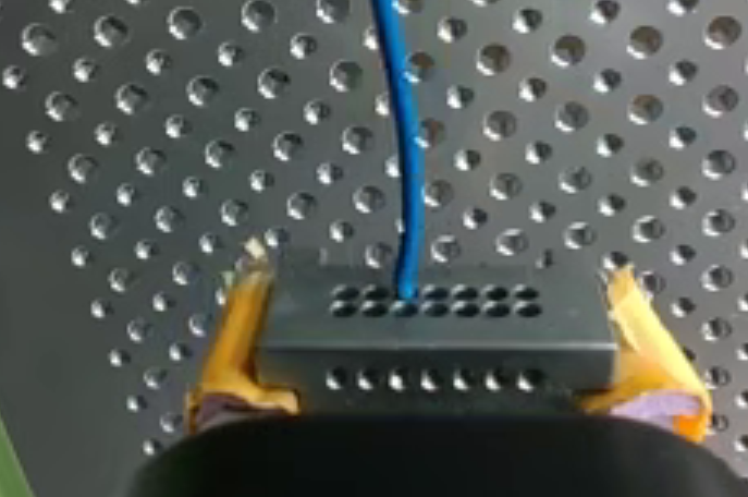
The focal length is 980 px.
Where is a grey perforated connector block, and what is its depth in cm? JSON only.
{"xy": [501, 344], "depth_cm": 11.2}
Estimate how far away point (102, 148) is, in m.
0.28
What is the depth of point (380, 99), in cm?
27.2
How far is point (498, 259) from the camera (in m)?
0.30
